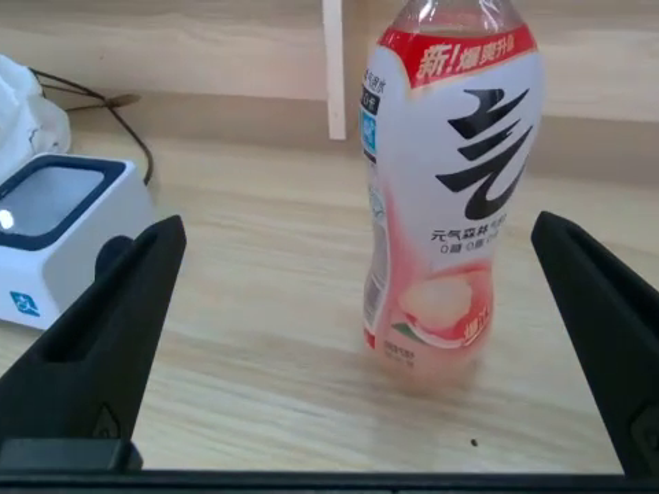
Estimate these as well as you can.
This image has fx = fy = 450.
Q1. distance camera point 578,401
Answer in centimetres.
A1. I'd estimate 23.3 centimetres.

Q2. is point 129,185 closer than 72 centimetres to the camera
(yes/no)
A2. Yes.

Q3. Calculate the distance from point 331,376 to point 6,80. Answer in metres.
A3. Estimated: 0.487 metres.

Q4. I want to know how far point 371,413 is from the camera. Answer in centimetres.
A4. About 23.6 centimetres from the camera.

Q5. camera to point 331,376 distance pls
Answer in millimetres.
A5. Roughly 255 millimetres.

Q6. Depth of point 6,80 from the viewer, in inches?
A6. It's about 18.9 inches away.

